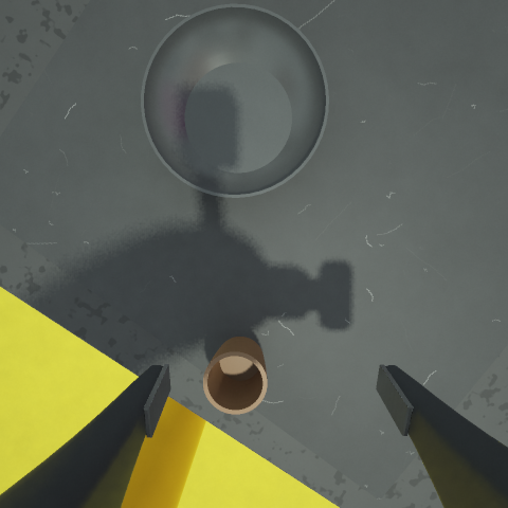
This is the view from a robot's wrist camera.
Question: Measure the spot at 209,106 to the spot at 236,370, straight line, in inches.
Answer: 7.0

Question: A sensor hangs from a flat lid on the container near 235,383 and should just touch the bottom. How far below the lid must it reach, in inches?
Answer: 1.2

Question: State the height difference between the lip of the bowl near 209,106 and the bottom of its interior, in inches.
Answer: 0.8

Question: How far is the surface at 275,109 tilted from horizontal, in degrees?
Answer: 0

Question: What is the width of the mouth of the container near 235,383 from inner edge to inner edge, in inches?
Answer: 1.3

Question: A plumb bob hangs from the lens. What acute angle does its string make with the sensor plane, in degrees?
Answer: 86

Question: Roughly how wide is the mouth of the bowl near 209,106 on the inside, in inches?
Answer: 4.1

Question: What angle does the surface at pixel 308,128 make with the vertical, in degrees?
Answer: 44

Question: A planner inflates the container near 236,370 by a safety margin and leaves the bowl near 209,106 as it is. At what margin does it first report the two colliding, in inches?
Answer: 3.5

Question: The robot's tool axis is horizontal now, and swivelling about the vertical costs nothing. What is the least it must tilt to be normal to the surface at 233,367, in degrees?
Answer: 90

